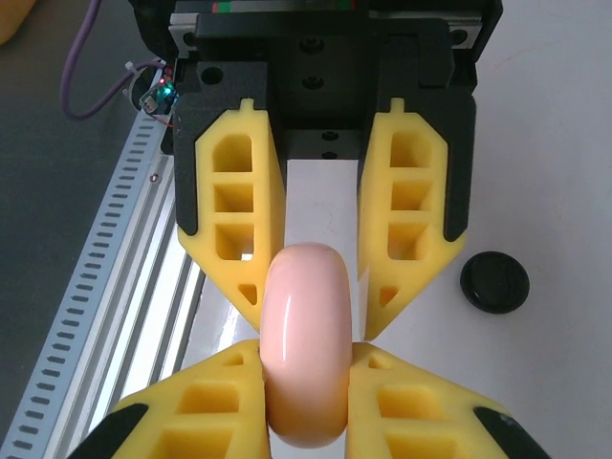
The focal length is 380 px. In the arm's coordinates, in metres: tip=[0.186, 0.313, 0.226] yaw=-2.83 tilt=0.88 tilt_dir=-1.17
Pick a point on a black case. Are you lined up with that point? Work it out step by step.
Black case: at (494, 282)
Where the gripper would land if it went straight down: (309, 363)
Offset right in the picture ~ 0.122 m
Offset up in the picture ~ 0.070 m
Picture right, in the arm's axes = (cos(yaw), sin(yaw)) = (cos(-2.83), sin(-2.83)) = (-0.952, -0.307)
Picture up, in the arm's axes = (-sin(yaw), cos(yaw)) = (0.307, -0.952)
Move = offset right * picture right + offset up * picture up = 0.122 * (-0.952, -0.307) + 0.070 * (0.307, -0.952) = (-0.095, -0.104) m
New position = tip + move = (0.186, 0.313) + (-0.095, -0.104) = (0.091, 0.209) m
Length of the move = sqrt((-0.095)**2 + (-0.104)**2) = 0.141 m
Lined up (within 0.02 m)? 0.141 >= 0.02, so no
